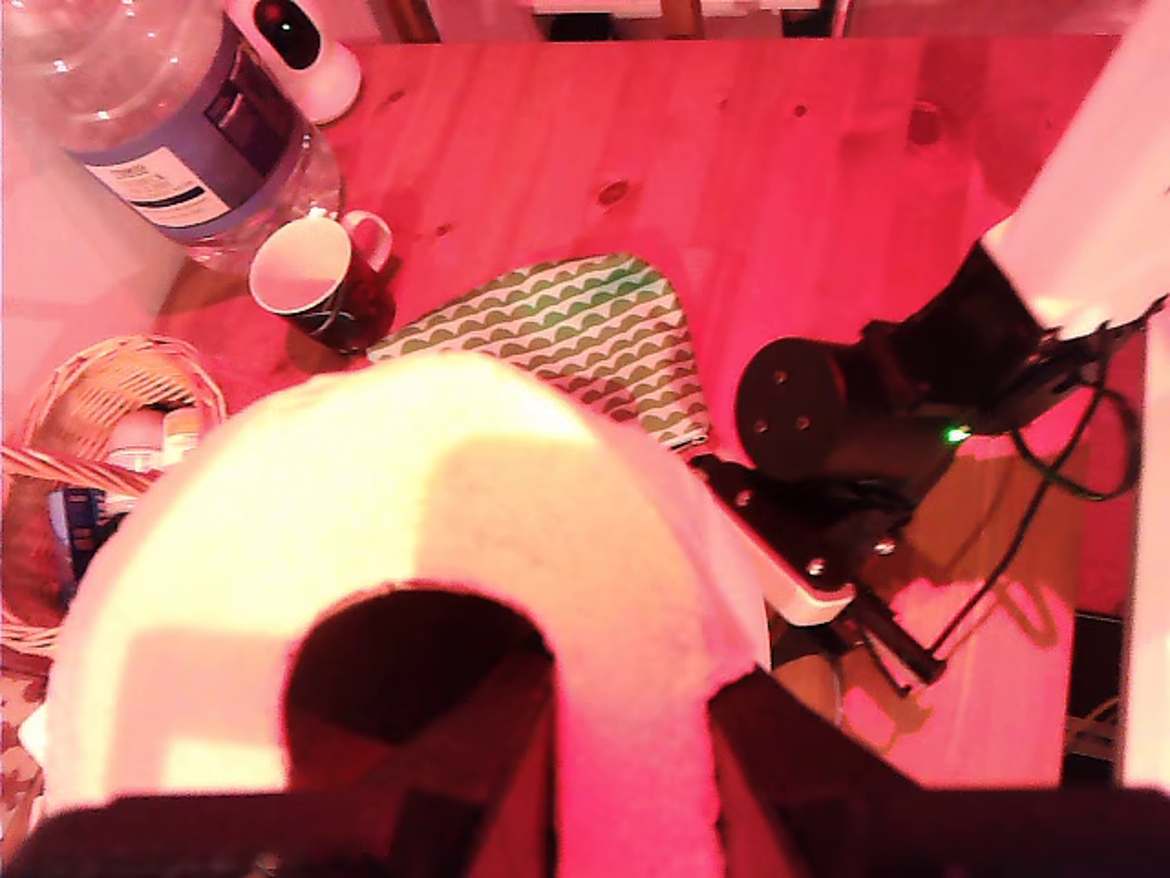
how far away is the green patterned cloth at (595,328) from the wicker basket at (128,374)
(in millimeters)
approx. 329 mm
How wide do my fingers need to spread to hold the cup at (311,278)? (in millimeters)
approx. 91 mm
